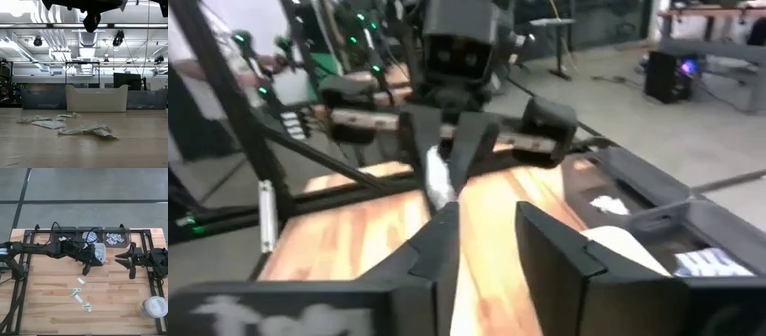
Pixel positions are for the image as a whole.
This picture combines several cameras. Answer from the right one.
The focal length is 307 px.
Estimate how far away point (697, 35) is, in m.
3.213
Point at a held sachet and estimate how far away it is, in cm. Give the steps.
Location: (438, 176)
Endpoints: (425, 181), (448, 174)
Size in pixels = √((448 − 425)² + (181 − 174)²) = 24 px
True size ≈ 1.4 cm
Distance from the camera = focal length × true size ÷ size in pixels = 307 × 1.4 ÷ 24 = 17.9 cm
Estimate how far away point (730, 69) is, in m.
2.857
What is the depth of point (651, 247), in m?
0.470
